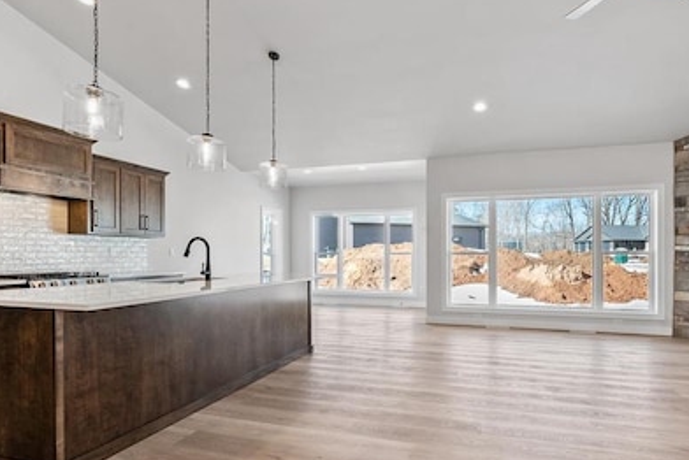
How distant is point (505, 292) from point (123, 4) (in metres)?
5.99

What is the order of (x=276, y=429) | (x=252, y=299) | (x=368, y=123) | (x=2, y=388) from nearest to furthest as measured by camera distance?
1. (x=2, y=388)
2. (x=276, y=429)
3. (x=252, y=299)
4. (x=368, y=123)

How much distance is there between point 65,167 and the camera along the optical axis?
4.96 m

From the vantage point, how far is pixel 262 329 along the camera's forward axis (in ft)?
13.4

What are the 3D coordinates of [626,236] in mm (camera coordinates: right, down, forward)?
(4087, 100, 6137)

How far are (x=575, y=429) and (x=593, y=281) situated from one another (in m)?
4.34

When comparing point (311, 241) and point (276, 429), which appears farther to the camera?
point (311, 241)

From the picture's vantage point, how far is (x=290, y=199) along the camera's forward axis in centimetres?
1034

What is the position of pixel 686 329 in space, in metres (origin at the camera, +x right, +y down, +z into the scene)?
(4.65, 1.35, 5.60)

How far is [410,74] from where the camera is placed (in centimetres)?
510

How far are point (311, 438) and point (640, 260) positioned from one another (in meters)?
5.68

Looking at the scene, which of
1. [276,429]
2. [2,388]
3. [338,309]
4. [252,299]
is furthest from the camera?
[338,309]

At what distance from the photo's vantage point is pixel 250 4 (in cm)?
438

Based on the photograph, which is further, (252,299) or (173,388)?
(252,299)

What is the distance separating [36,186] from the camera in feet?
15.3

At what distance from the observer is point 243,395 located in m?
3.48

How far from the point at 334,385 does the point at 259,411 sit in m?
0.78

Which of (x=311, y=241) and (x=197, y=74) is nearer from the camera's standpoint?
(x=197, y=74)

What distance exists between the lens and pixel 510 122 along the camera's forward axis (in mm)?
5856

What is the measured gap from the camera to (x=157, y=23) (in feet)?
16.2

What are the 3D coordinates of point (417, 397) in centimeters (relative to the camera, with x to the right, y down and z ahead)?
(58, 131, 333)

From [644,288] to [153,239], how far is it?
697 centimetres

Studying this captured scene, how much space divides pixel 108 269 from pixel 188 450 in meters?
3.99
